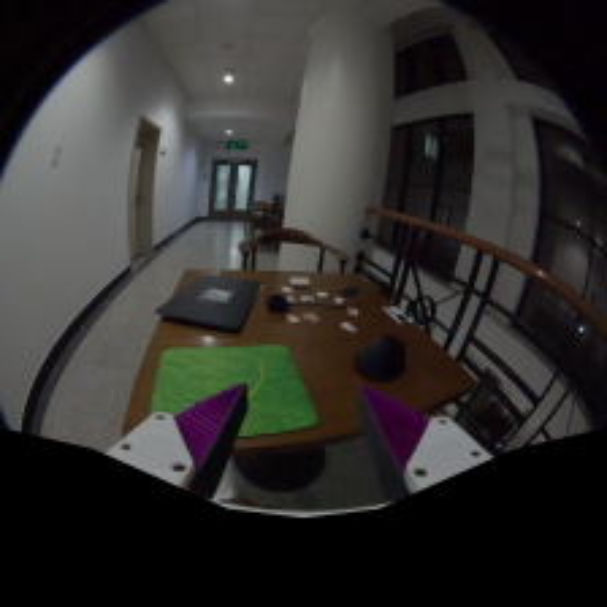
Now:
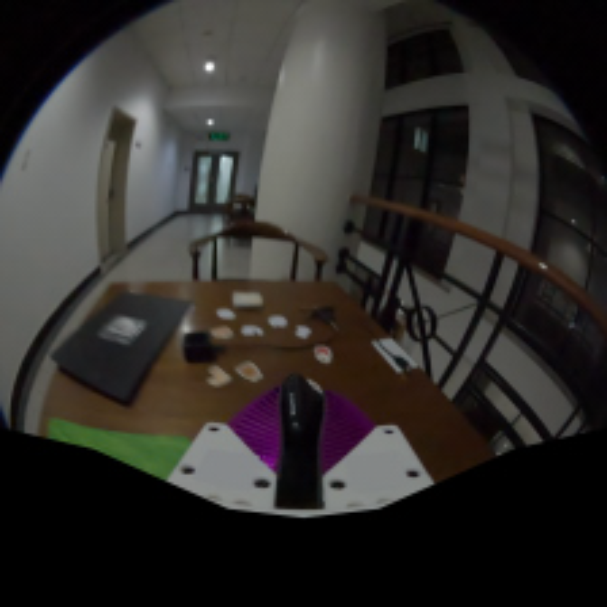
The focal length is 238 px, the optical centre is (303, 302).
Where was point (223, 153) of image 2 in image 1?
[242, 161]
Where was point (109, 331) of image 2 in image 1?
[206, 296]
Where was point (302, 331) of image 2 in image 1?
[338, 299]
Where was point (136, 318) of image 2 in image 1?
[225, 289]
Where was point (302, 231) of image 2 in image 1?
[325, 237]
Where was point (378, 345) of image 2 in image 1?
[386, 308]
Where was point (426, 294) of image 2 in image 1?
[437, 295]
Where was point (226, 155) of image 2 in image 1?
[244, 164]
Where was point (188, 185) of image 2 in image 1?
[207, 192]
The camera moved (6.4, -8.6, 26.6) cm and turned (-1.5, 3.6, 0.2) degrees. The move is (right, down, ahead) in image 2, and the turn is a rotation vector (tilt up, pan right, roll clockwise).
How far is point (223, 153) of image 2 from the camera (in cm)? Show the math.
In image 1: (242, 161)
Lens distortion: too large to triangulate
Depth ≈ 540.6 cm
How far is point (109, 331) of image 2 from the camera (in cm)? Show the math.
In image 1: (206, 296)
Lens distortion: too large to triangulate
Depth ≈ 32.9 cm
